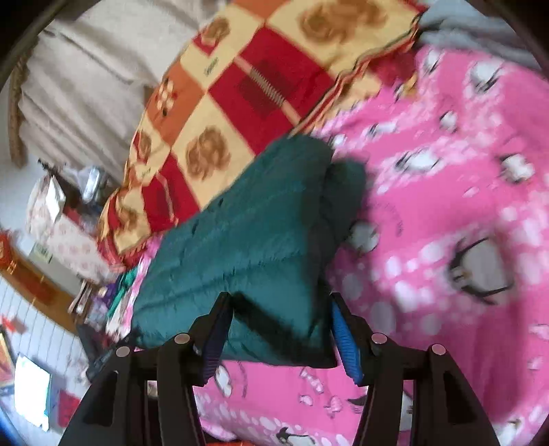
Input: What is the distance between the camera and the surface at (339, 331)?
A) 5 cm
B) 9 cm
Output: B)
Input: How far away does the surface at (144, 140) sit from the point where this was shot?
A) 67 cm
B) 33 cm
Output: A)
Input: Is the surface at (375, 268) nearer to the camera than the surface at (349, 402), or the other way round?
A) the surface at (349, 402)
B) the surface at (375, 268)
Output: A)
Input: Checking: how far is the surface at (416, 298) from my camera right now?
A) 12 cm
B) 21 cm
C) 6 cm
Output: A)
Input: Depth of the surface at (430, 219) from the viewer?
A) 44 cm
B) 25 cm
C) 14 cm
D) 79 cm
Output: C)
